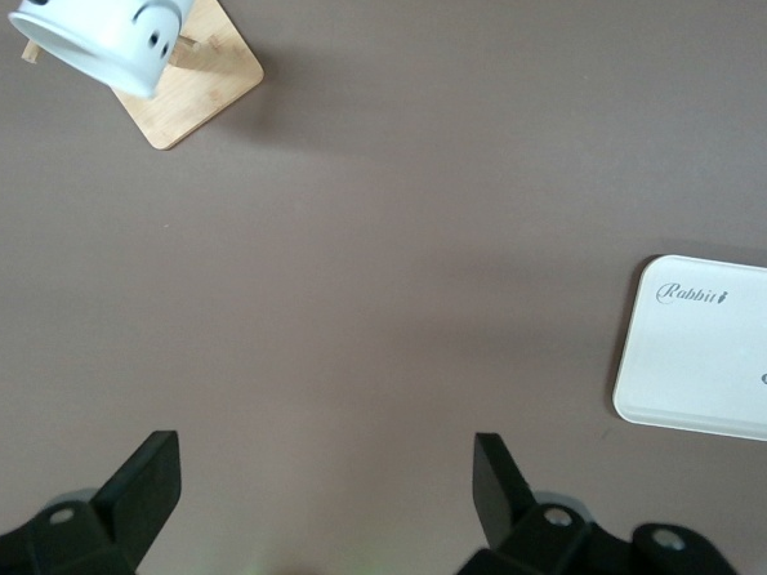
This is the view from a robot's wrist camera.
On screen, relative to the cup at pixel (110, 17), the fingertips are lower.
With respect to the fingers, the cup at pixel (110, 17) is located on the left.
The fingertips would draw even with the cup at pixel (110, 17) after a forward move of 16.0 centimetres.
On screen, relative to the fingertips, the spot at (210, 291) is higher.
